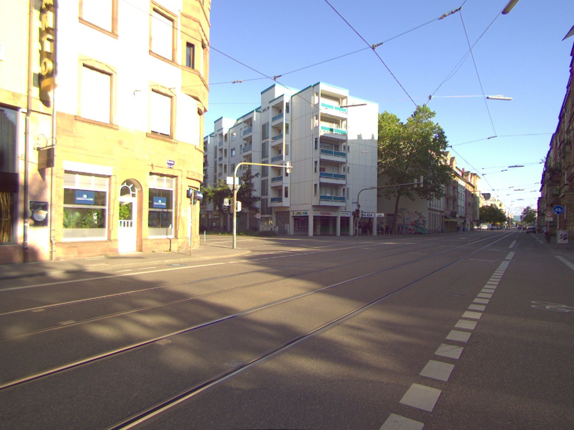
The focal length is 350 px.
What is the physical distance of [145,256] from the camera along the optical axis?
522 inches

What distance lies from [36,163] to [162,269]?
5.93m

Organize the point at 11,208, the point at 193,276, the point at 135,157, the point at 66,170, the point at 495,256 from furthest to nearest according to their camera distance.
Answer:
the point at 495,256, the point at 135,157, the point at 66,170, the point at 11,208, the point at 193,276

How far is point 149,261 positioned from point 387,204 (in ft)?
189

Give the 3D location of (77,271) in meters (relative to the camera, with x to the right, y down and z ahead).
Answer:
(-6.07, 1.56, 10.03)

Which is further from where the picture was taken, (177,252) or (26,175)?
(177,252)

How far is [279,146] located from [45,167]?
1565 inches

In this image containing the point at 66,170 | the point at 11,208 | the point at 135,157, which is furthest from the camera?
the point at 135,157

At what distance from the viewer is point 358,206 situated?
131 ft

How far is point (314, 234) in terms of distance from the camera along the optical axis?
41030 mm

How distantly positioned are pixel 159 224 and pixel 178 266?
8.82 m

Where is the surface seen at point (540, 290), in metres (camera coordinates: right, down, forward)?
(5.51, 1.59, 7.86)

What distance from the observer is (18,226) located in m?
11.3

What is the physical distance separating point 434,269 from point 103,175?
1287 cm

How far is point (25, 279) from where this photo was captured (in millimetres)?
8447

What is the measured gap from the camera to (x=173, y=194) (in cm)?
1691

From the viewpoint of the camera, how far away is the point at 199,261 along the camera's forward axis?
1251 centimetres

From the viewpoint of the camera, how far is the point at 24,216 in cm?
1144

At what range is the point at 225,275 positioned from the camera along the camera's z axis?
9329 millimetres

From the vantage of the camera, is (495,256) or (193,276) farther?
(495,256)

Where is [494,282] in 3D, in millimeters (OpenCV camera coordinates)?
(5140, 1606, 8908)

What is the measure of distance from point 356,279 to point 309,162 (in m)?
36.4

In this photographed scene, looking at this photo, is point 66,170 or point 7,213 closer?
point 7,213
